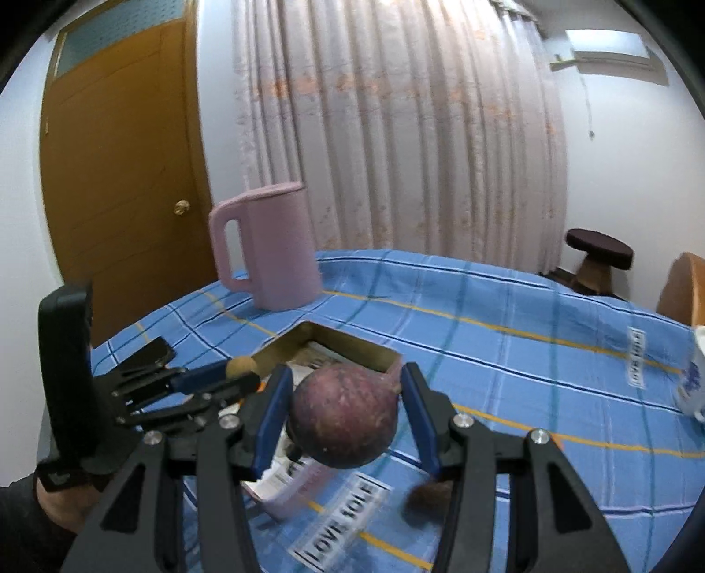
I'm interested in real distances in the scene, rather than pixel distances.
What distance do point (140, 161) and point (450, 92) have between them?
1.438 meters

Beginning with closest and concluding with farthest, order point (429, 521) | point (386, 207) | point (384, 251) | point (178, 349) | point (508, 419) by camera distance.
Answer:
point (429, 521), point (508, 419), point (178, 349), point (384, 251), point (386, 207)

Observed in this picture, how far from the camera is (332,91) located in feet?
2.859

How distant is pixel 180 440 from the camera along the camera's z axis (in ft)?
0.211

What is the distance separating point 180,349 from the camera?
1.266ft

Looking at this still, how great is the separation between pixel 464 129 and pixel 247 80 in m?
1.055

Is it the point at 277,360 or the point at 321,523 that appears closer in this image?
the point at 321,523

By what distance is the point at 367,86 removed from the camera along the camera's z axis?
2.957 feet

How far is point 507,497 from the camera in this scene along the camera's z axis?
0.146 m

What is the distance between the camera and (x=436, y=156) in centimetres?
115.2

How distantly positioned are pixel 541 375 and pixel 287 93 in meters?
1.154

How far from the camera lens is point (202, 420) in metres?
0.127

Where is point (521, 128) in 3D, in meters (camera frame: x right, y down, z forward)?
(1.238, -1.207, 1.278)

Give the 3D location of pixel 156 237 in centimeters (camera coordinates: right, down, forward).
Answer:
(-74.7, -25.4, 86.1)

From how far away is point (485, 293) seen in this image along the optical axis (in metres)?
0.370

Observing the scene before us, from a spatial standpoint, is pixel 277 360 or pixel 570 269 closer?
pixel 277 360

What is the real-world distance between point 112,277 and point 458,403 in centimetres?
115.0
